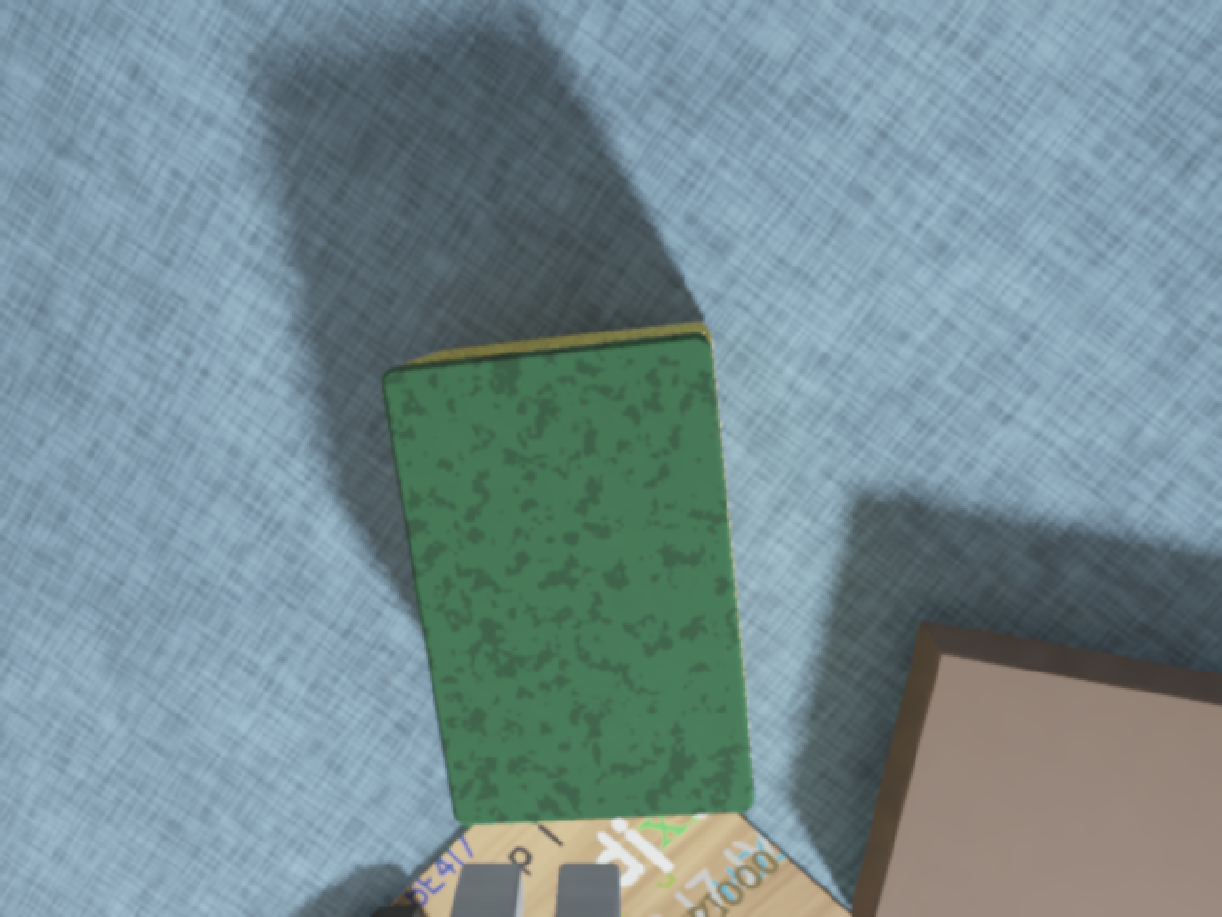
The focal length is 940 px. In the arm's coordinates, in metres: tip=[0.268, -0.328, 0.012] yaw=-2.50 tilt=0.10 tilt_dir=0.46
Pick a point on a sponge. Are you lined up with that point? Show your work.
Sponge: at (575, 575)
Where the gripper would land: (604, 647)
Offset right in the picture: about -0.006 m
Offset up in the picture: about 0.017 m
Picture right, in the arm's axes = (cos(yaw), sin(yaw)) = (cos(-2.50), sin(-2.50)) = (-0.801, -0.598)
Picture up, in the arm's axes = (-sin(yaw), cos(yaw)) = (0.598, -0.801)
Move = offset right * picture right + offset up * picture up = -0.006 * (-0.801, -0.598) + 0.017 * (0.598, -0.801) = (0.015, -0.010) m
New position = tip + move = (0.268, -0.328) + (0.015, -0.010) = (0.283, -0.338) m
Distance to move = sqrt(0.015^2 + (-0.010)^2) = 0.018 m
Lined up (within 0.02 m)? 0.018 < 0.02, so yes
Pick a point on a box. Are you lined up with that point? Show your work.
Box: at (1047, 786)
Where the gripper would land: (604, 647)
Offset right in the picture: about 0.103 m
Offset up in the picture: about -0.038 m
Picture right, in the arm's axes = (cos(yaw), sin(yaw)) = (cos(-2.50), sin(-2.50)) = (-0.801, -0.598)
Picture up, in the arm's axes = (-sin(yaw), cos(yaw)) = (0.598, -0.801)
Move = offset right * picture right + offset up * picture up = 0.103 * (-0.801, -0.598) + (-0.038) * (0.598, -0.801) = (-0.105, -0.031) m
New position = tip + move = (0.268, -0.328) + (-0.105, -0.031) = (0.163, -0.359) m
Distance to move = sqrt((-0.105)^2 + (-0.031)^2) = 0.109 m
Lined up (within 0.02 m)? 0.109 >= 0.02, so no
